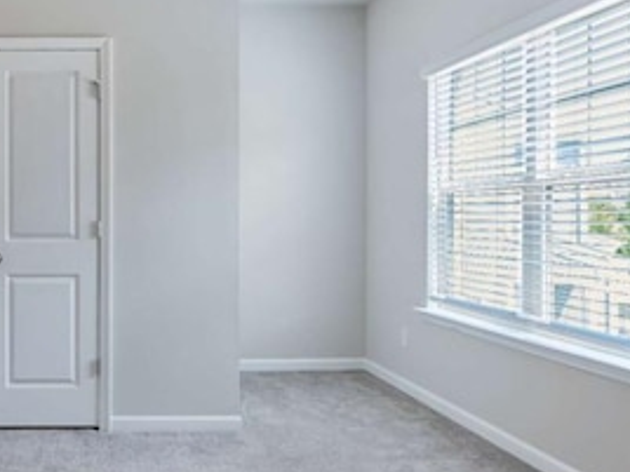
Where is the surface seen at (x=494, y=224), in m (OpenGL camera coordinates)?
(0.91, 0.06, -4.32)

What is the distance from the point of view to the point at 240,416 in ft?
13.7

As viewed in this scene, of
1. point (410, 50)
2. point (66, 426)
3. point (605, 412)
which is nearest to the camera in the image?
point (605, 412)

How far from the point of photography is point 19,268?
3.83 m

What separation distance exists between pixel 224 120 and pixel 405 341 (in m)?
2.06

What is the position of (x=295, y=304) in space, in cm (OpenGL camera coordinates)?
(-18, -51, -582)

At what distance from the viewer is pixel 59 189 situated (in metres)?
3.87

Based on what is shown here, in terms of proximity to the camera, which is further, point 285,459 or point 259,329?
point 259,329

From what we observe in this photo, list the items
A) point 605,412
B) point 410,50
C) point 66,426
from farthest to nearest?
point 410,50
point 66,426
point 605,412

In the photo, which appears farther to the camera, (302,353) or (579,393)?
(302,353)

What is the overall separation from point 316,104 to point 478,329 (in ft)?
7.70

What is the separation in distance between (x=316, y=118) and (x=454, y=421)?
247 cm

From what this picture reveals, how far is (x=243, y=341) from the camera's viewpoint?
18.9 feet

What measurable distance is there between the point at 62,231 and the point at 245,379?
2.07m

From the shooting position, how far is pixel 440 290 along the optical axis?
4.92m

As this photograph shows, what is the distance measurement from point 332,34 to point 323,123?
67cm

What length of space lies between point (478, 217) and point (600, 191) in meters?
1.09

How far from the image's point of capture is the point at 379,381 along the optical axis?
554cm

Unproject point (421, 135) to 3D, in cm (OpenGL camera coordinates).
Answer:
(63, 63, -506)

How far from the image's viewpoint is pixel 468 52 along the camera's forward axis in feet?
14.3

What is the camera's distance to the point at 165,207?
158 inches

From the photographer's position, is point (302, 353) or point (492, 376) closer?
point (492, 376)

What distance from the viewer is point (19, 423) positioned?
3.84m
